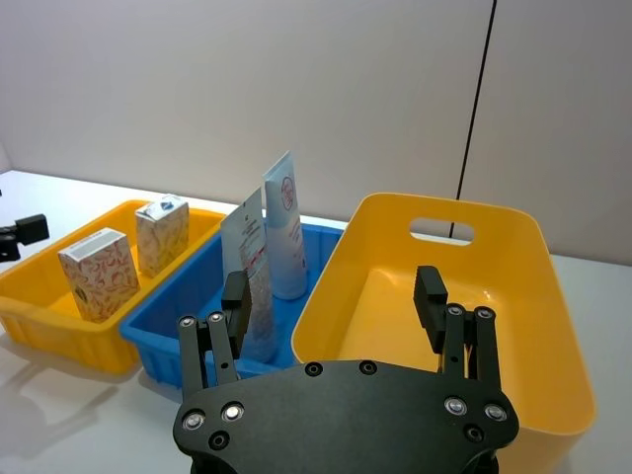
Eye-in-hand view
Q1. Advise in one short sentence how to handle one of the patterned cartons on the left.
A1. Grip it gently by its opposite sides so the carton isn't crushed.

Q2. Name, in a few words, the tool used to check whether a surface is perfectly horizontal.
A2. A spirit level

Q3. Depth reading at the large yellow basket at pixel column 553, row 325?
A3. around 32.8cm

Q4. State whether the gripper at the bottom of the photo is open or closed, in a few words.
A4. It is open.

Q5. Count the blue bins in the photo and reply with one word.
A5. One

